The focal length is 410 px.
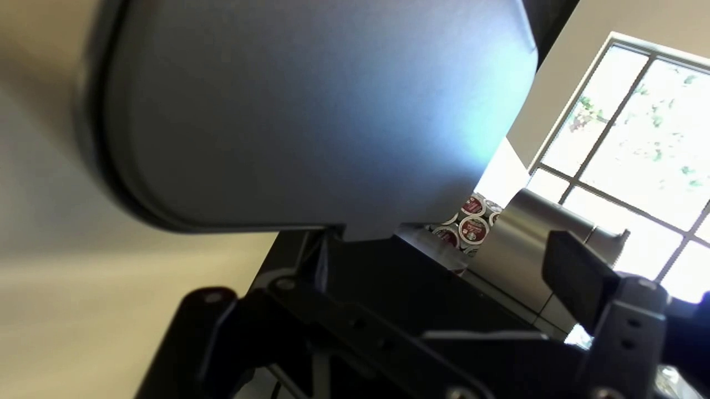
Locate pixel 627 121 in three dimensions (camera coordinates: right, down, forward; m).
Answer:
(2.023, -0.603, 3.071)

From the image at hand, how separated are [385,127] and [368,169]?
0.017 meters

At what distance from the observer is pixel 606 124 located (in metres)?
3.145

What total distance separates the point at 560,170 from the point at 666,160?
2.257 ft

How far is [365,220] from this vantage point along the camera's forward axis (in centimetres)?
16.7

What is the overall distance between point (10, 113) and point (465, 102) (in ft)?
0.845

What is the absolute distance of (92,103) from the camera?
0.229 feet

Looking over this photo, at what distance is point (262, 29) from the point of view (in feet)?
0.275

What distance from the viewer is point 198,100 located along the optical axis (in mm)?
81

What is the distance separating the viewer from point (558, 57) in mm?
3300

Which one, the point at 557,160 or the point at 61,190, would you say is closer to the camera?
the point at 61,190

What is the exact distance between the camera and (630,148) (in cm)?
304.9

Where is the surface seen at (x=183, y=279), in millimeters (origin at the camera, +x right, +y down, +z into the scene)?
(-179, 80, 417)

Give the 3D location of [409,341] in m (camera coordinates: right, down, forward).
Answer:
(0.011, 0.030, 0.086)

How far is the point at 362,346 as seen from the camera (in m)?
0.084

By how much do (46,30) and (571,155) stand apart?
12.061ft

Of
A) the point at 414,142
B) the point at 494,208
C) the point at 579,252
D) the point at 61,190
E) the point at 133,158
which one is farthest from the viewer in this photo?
the point at 494,208

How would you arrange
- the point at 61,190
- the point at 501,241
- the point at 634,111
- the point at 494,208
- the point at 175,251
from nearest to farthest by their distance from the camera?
the point at 61,190 < the point at 175,251 < the point at 501,241 < the point at 494,208 < the point at 634,111

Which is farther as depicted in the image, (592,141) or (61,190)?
(592,141)

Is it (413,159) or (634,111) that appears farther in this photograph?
(634,111)

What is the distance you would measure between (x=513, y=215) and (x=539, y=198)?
0.143 ft

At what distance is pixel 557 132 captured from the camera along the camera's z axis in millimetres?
3338

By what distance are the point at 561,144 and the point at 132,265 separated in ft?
11.600
